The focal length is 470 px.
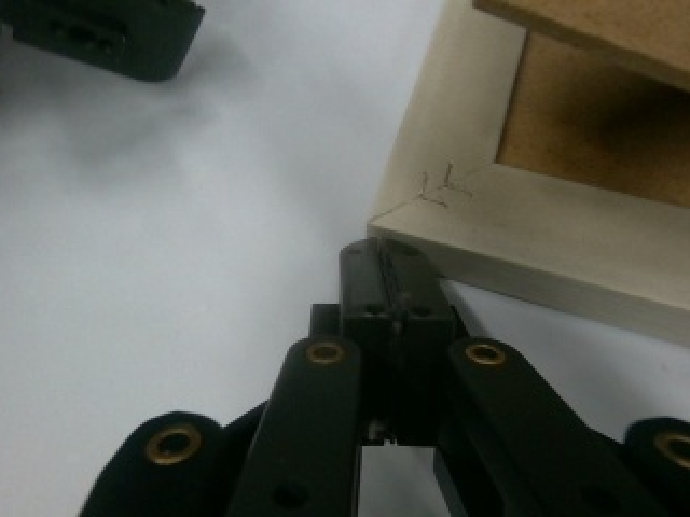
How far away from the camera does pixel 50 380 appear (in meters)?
0.128

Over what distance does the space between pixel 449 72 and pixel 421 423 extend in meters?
0.110

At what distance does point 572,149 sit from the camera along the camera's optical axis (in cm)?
13.7

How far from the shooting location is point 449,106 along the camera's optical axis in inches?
5.57

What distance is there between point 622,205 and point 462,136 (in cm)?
4.6

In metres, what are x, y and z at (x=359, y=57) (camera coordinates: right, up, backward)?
(0.005, 0.072, -0.166)

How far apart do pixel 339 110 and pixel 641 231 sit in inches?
3.77

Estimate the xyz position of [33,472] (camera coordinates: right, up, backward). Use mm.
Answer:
(-81, -56, -119)

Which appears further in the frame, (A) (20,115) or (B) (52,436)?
(A) (20,115)

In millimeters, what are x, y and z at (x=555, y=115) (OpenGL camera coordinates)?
(63, 43, -142)

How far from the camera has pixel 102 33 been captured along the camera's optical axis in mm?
134

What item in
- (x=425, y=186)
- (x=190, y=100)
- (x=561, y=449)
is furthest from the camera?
(x=190, y=100)

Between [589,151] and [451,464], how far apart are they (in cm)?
10.3

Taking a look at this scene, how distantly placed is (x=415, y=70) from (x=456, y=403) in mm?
129

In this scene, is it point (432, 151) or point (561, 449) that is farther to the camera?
point (432, 151)

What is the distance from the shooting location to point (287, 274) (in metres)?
0.137

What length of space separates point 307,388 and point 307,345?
0.011m

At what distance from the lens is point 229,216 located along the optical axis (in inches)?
5.70

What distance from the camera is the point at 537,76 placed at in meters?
0.147

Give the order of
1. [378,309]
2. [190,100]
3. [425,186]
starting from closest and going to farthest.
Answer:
[378,309] < [425,186] < [190,100]

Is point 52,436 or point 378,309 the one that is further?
point 52,436

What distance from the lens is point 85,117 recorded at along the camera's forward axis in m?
0.161

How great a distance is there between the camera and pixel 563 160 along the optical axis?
13.5 cm
